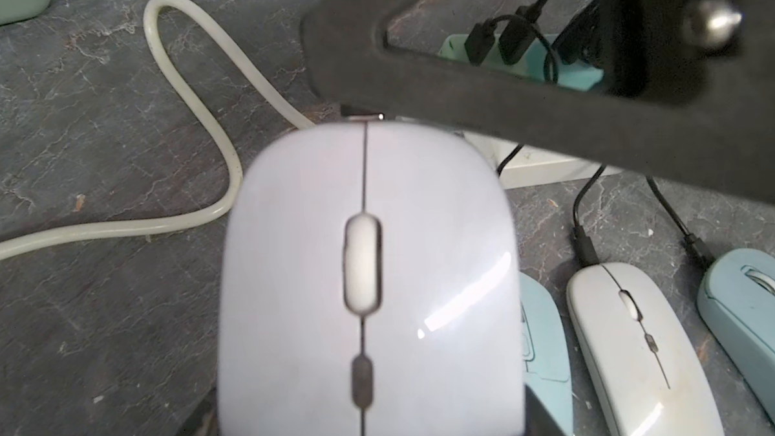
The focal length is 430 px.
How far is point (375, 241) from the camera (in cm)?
7.6
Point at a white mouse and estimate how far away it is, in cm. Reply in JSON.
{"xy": [648, 378], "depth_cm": 20.9}
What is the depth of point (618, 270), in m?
0.24
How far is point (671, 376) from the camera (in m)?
0.21
